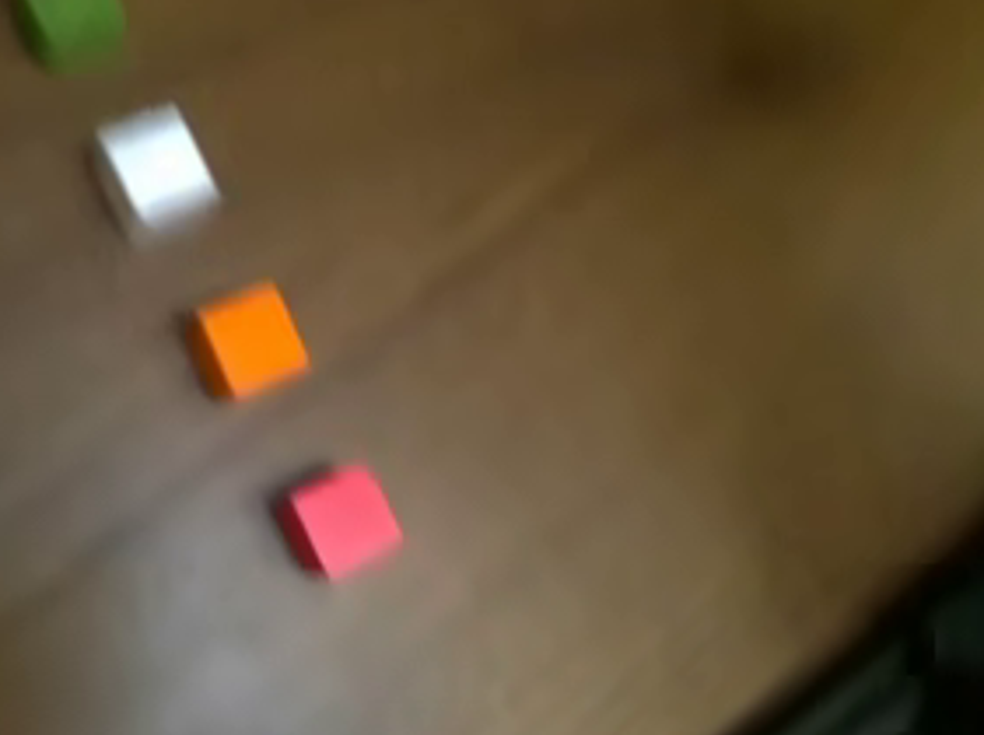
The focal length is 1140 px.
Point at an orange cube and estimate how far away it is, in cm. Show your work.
Location: (246, 330)
Endpoints: (197, 364), (293, 321)
Apparent size = √((293 − 197)² + (364 − 321)²) = 105 px
Physical size ≈ 3.2 cm
Distance = focal length × physical size / apparent size = 1140 × 3.2 / 105 = 34.7 cm
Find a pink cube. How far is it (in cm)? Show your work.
Location: (341, 523)
Endpoints: (290, 547), (384, 500)
Apparent size = √((384 − 290)² + (547 − 500)²) = 105 px
Physical size ≈ 3.2 cm
Distance = focal length × physical size / apparent size = 1140 × 3.2 / 105 = 34.7 cm
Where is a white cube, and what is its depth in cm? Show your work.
Location: (152, 169)
Endpoints: (126, 120), (179, 226)
Apparent size = √((179 − 126)² + (226 − 120)²) = 119 px
Physical size ≈ 3.7 cm
Distance = focal length × physical size / apparent size = 1140 × 3.7 / 119 = 35.4 cm
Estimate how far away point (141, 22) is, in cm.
38.4
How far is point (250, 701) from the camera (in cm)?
34.5
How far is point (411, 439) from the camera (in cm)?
37.9
